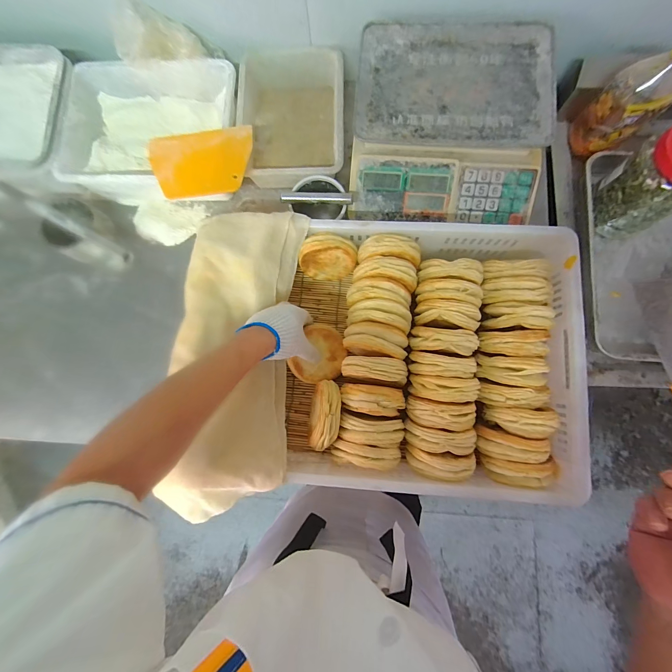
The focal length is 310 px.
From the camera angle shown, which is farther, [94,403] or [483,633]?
[483,633]

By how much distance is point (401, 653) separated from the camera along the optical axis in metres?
0.255

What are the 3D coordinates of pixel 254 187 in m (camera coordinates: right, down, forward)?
(-0.180, -0.328, 0.688)

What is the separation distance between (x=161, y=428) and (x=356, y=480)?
0.291 metres

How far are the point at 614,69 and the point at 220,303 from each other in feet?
2.812

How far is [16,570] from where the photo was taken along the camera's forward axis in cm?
20.9

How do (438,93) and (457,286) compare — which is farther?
(438,93)

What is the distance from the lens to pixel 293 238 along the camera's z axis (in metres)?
0.538

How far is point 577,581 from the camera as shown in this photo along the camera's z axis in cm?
132.5

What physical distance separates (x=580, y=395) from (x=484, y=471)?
18.5cm

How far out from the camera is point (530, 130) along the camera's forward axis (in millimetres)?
544

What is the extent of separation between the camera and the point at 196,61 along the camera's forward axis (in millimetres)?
639

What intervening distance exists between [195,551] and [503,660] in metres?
1.397

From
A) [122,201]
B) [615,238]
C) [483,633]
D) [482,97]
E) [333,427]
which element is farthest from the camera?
[483,633]

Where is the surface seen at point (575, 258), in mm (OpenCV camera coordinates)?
(373, -121, 485)

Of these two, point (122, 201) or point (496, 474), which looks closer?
point (496, 474)

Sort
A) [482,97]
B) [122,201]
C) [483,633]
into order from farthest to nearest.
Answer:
[483,633] > [122,201] > [482,97]

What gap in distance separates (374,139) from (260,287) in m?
0.337

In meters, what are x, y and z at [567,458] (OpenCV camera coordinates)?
(0.355, 0.188, 0.478)

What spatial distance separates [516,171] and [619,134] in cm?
25.9

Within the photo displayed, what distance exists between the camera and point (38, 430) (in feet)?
2.095

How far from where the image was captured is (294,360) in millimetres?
539

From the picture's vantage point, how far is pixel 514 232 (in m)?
0.520
